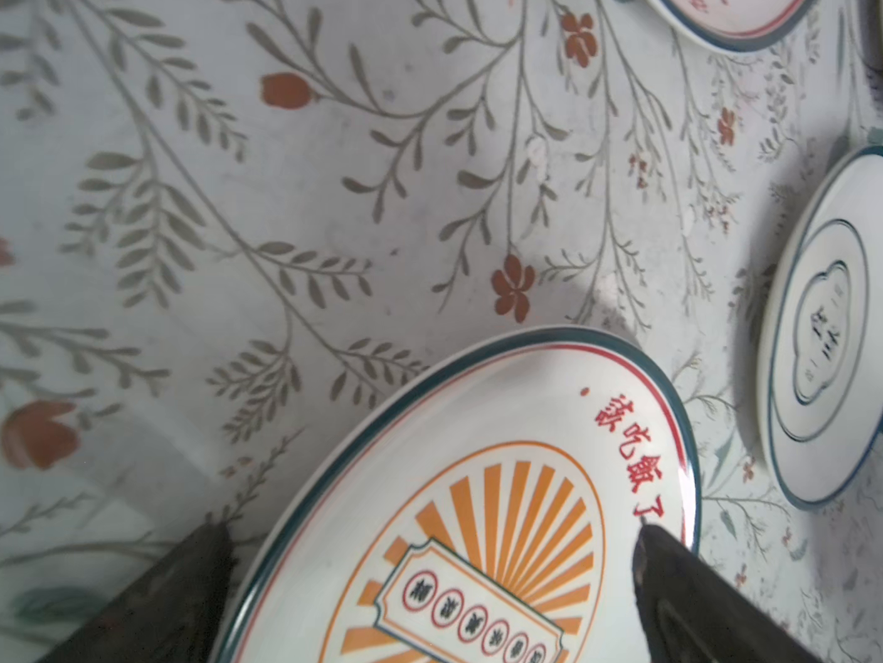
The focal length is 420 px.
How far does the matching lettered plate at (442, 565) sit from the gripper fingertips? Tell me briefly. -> Close to 1.3 inches.
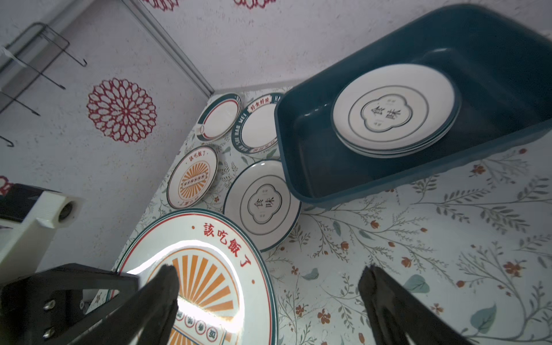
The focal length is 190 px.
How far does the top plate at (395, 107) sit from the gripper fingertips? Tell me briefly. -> Close to 13.2 inches.
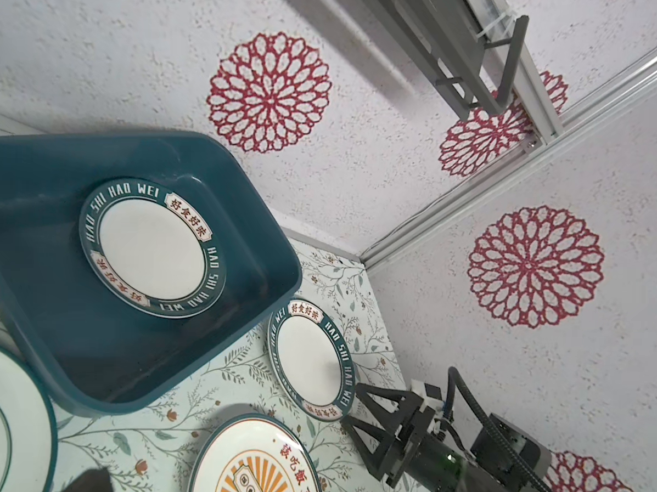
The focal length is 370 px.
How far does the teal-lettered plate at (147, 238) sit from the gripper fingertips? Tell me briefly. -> Close to 15.6 inches.
